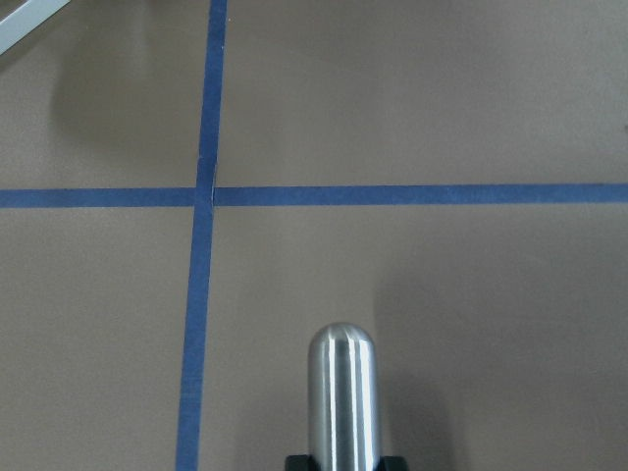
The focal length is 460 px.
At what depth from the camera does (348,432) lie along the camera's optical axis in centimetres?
13.9

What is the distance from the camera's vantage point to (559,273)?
204mm

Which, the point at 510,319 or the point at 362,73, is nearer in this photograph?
the point at 510,319

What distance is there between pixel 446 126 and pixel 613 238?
0.09 meters

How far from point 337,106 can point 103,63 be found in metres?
0.13

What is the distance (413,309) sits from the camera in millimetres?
205

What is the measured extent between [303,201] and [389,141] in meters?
0.05

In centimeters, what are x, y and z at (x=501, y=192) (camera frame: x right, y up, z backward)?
(8.8, 2.1, -21.5)

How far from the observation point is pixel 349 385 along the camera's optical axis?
14.4cm

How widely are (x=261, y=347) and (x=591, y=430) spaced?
0.14 metres

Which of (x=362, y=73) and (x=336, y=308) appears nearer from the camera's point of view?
(x=336, y=308)

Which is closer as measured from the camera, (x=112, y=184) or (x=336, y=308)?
(x=336, y=308)

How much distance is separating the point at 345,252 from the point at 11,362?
16.4 centimetres

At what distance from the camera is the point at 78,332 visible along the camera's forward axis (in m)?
0.21

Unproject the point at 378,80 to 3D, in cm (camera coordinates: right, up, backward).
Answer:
(3.3, 8.0, -23.3)

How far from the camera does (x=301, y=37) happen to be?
24.2 centimetres

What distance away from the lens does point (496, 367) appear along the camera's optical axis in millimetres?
197

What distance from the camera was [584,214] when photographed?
0.21 meters

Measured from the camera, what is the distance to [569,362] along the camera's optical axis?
0.20 meters

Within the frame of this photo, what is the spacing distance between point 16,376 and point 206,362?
0.09 metres

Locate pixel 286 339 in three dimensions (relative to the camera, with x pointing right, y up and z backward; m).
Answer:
(-0.013, -0.045, -0.206)
